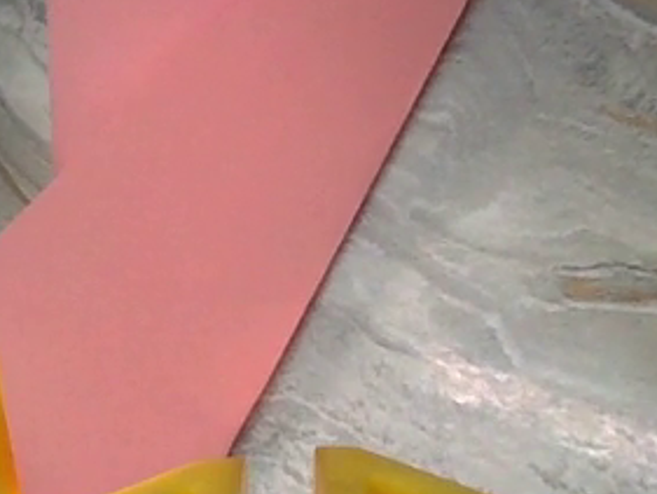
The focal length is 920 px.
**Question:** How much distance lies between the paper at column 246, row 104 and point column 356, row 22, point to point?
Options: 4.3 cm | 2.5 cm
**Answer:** 2.5 cm

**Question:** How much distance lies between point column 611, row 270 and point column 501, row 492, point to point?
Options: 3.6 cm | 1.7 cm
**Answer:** 3.6 cm

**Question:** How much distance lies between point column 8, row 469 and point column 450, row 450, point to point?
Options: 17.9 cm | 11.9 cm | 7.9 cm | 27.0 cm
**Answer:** 7.9 cm

